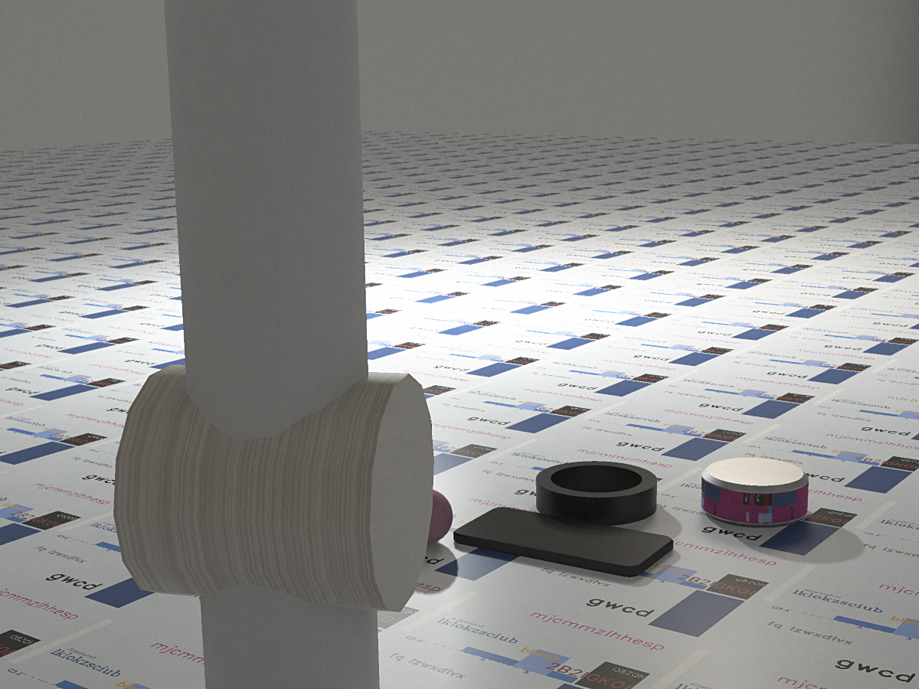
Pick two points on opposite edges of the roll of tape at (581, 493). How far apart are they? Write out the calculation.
Actual size: about 9.8 cm
Edges: (536, 493), (656, 493)
Size in pixels = 656 - 536 = 120 px
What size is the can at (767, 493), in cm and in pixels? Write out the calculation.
Actual size: about 8.3 cm
Edges: (701, 493), (807, 493)
Size in pixels = 807 - 701 = 106 px
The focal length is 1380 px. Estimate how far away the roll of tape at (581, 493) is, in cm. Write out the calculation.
Distance = focal length * actual size / size in pixels = 1380 * 9.8 / 120 = 112.7 cm
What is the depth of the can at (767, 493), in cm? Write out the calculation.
Distance = focal length * actual size / size in pixels = 1380 * 8.3 / 106 = 108.1 cm
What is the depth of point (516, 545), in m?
1.038
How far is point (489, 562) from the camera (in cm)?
102.7
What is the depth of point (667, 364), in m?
1.667
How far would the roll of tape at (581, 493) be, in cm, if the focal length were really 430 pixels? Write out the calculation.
Distance = focal length * actual size / size in pixels = 430 * 9.8 / 120 = 35.1 cm
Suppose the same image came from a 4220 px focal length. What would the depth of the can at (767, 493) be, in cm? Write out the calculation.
Distance = focal length * actual size / size in pixels = 4220 * 8.3 / 106 = 330.4 cm
